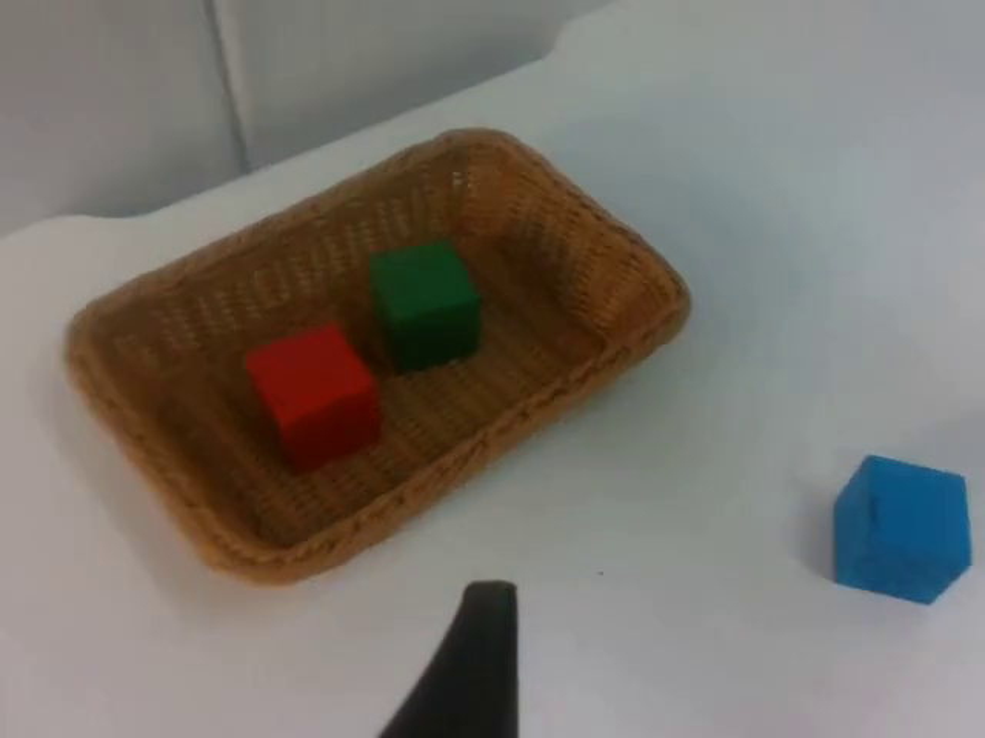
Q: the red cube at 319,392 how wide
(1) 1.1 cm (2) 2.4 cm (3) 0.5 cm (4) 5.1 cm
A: (4)
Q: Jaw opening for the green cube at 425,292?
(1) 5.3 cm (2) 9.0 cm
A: (1)
